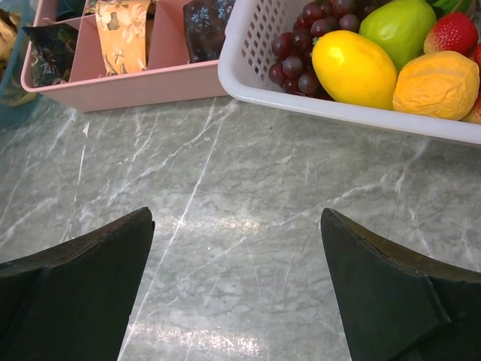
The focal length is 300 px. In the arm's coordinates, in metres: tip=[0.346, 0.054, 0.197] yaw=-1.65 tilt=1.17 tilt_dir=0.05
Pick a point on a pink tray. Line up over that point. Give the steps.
Pink tray: pixel (170, 79)
Where the gripper would land: (293, 241)
Offset right in the image ≈ -0.122 m
Offset up in the image ≈ 0.179 m
Image right, in the arm's axes = (cos(yaw), sin(yaw)) = (cos(-1.65), sin(-1.65)) = (-0.079, -0.997)
Image up, in the arm's axes = (-sin(yaw), cos(yaw)) = (0.997, -0.079)
Move = offset right × image right + offset up × image up = -0.122 × (-0.079, -0.997) + 0.179 × (0.997, -0.079) = (0.188, 0.107) m
Goal = tip + move = (0.346, 0.054) + (0.188, 0.107) = (0.534, 0.161) m
Distance to move = √(0.188² + 0.107²) = 0.216 m
Lined up before the move (within 0.02 m)? 0.216 ≥ 0.02, so no
